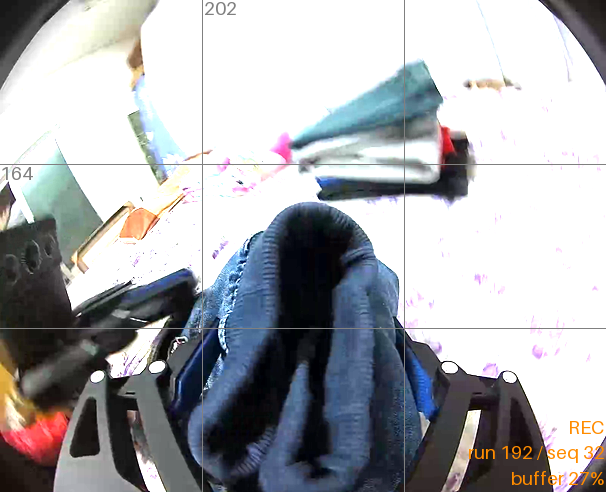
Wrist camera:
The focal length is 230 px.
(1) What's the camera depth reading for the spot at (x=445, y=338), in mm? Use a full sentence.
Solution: Relative to the camera, the spot at (x=445, y=338) sits at a depth of 162 mm.
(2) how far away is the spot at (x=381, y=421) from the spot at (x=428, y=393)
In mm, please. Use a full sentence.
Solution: A string stretched from the spot at (x=428, y=393) to the spot at (x=381, y=421) would measure 19 mm.
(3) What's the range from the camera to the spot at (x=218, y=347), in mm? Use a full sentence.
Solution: From the viewpoint of this photo, the spot at (x=218, y=347) is 91 mm away.
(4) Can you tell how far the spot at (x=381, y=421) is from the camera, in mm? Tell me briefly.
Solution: The spot at (x=381, y=421) is at a depth of 63 mm.
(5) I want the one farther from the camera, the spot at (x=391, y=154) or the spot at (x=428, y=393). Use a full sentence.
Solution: Measured from the camera, the farther of the spot at (x=391, y=154) and the spot at (x=428, y=393) is the spot at (x=391, y=154).
